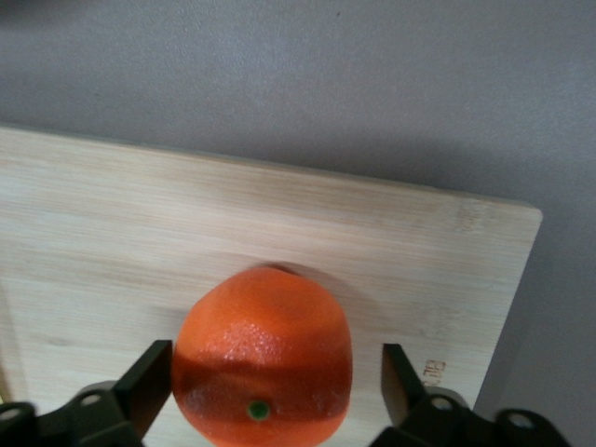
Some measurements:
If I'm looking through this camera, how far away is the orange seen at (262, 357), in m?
I'd say 0.124 m.
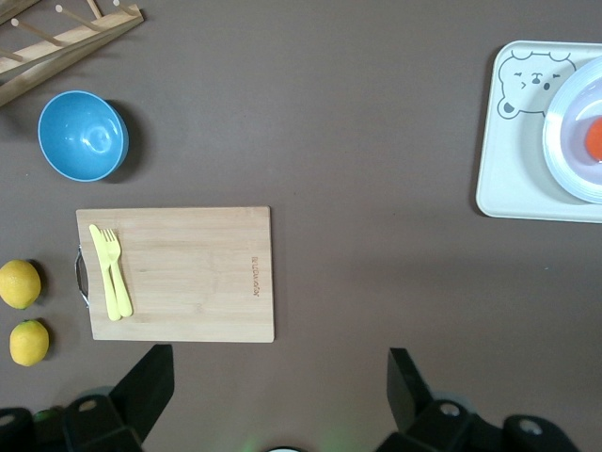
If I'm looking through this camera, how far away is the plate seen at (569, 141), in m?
I'd say 0.567 m.
